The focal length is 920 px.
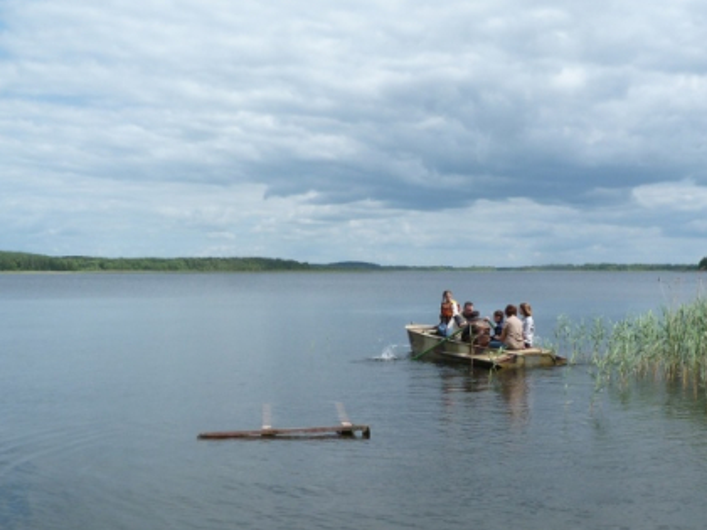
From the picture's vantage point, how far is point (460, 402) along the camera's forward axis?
21.3 m

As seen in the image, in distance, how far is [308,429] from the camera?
16420 millimetres

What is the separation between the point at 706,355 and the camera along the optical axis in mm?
22295

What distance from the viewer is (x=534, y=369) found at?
27052mm

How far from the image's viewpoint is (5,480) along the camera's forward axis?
14051 millimetres

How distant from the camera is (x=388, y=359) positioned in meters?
31.7

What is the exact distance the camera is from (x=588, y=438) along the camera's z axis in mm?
16247

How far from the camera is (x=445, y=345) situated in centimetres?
2902
